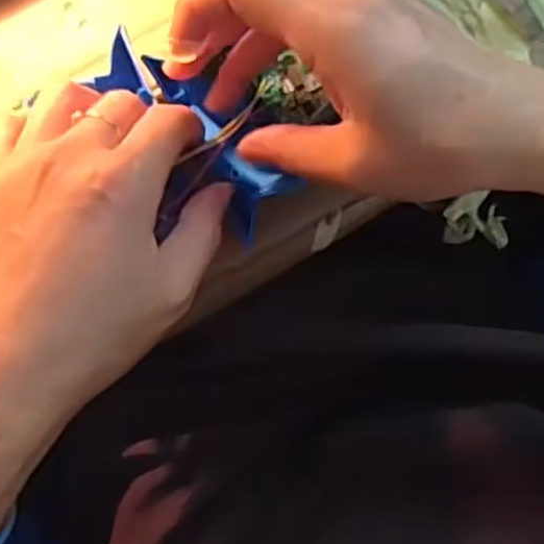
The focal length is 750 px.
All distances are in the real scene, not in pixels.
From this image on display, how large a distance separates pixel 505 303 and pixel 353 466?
44.0cm

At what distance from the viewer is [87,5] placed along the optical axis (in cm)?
36.2

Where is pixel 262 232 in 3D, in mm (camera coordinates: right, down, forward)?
(-4, -18, 336)

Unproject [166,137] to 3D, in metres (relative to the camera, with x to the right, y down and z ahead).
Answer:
(-0.037, -0.048, 0.265)

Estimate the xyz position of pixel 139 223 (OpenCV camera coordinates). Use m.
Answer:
(-0.045, -0.017, 0.253)

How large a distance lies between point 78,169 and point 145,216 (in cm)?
2.7

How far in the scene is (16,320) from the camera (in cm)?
23.5

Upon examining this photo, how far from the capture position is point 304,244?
0.346 m

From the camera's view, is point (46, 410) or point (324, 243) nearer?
point (46, 410)

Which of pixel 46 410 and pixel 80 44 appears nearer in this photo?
pixel 46 410

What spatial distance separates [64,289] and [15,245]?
0.023 meters

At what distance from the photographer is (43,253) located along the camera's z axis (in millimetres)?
242

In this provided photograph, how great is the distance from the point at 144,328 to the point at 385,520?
155 millimetres

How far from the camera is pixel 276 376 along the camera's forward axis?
397 millimetres

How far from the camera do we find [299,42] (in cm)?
24.5

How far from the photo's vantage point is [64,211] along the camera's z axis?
24.4 cm

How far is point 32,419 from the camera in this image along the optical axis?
0.238 m

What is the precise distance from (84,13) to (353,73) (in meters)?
0.178

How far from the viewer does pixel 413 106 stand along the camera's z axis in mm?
240

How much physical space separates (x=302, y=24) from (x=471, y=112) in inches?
2.44
